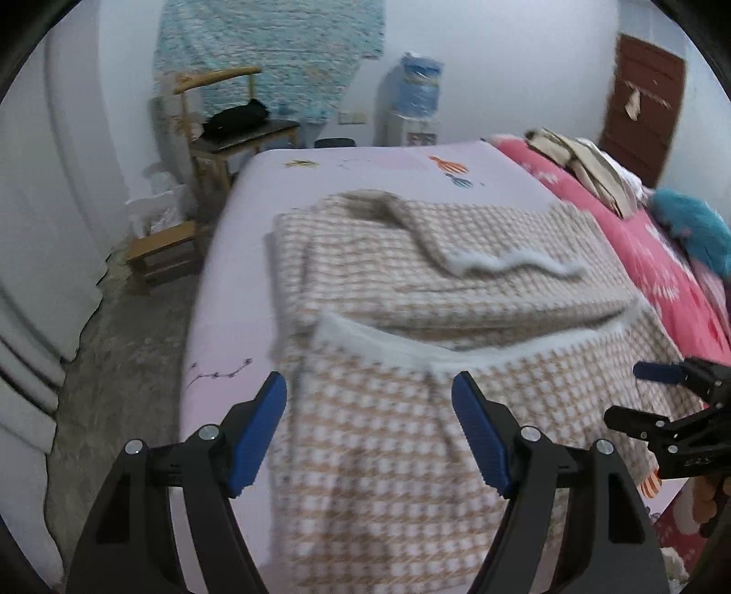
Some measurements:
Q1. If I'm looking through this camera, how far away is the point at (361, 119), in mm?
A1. 1467 mm

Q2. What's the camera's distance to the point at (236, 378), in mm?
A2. 199 mm

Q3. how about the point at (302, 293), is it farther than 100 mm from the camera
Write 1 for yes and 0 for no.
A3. 1

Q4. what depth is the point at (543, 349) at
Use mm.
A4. 187 mm

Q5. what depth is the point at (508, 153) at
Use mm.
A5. 572 mm

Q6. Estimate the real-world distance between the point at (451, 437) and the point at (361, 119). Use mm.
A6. 1811 mm

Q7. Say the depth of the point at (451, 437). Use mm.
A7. 162 mm

